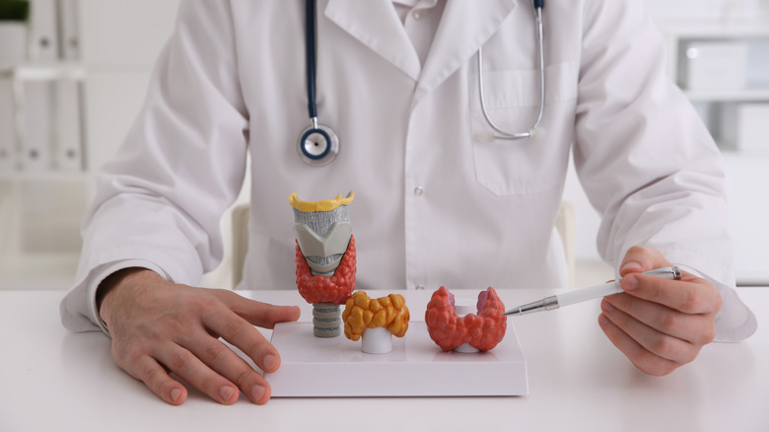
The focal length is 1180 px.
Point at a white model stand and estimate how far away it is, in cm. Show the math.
Location: (392, 367)
Edge pixels: (264, 375), (524, 371)
Size in pixels = sqrt((524 - 264)**2 + (375 - 371)**2) = 260 px
Physical size ~ 19.8 cm
Depth = focal length * physical size / size in pixels = 1180 * 19.8 / 260 = 89.9 cm
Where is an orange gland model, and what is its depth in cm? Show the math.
Location: (375, 321)
Edge pixels: (343, 321), (408, 320)
Size in pixels = sqrt((408 - 343)**2 + (321 - 320)**2) = 65 px
Physical size ~ 5.0 cm
Depth = focal length * physical size / size in pixels = 1180 * 5.0 / 65 = 90.8 cm
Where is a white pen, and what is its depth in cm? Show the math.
Location: (587, 294)
Edge pixels: (504, 314), (679, 270)
Size in pixels = sqrt((679 - 504)**2 + (314 - 270)**2) = 180 px
Physical size ~ 14.2 cm
Depth = focal length * physical size / size in pixels = 1180 * 14.2 / 180 = 93.1 cm
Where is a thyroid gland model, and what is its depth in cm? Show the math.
Location: (324, 258)
Edge pixels: (321, 201), (328, 336)
Size in pixels = sqrt((328 - 321)**2 + (336 - 201)**2) = 135 px
Physical size ~ 10.8 cm
Depth = focal length * physical size / size in pixels = 1180 * 10.8 / 135 = 94.4 cm
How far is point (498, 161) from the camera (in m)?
1.28
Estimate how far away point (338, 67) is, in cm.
128.5
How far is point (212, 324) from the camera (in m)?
0.96
